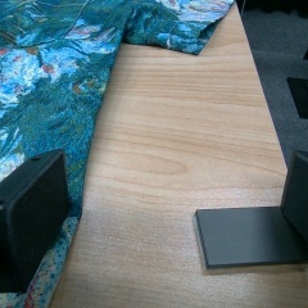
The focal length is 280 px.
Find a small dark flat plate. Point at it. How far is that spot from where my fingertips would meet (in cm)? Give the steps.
Where the fingertips would meet: at (169, 169), depth ~ 11.2 cm
Small dark flat plate: at (250, 236), depth ~ 9.6 cm
Ahead = object depth - fingertip depth = 9.6 - 11.2 = -1.6 cm
Right of the fingertips ~ 2.7 cm
Down from the fingertips ~ 2.2 cm
Distance = sqrt(ahead**2 + right**2 + down**2) = sqrt((-1.6)**2 + 2.7**2 + 2.2**2) = 3.8 cm
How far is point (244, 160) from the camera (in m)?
0.124
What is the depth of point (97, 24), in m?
0.196
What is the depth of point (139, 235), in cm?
9.8
